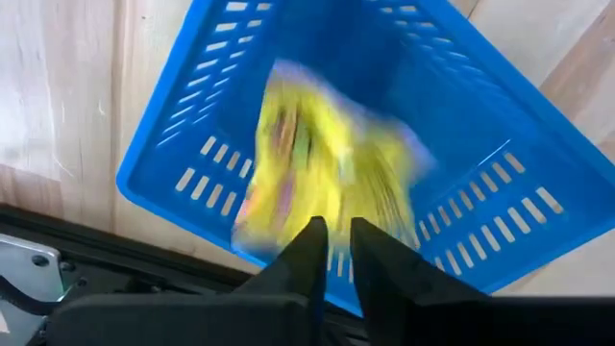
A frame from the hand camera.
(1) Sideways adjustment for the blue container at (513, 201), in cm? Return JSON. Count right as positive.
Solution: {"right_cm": 8.2}
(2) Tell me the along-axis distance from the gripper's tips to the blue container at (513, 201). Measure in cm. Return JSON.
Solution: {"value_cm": 3.1}
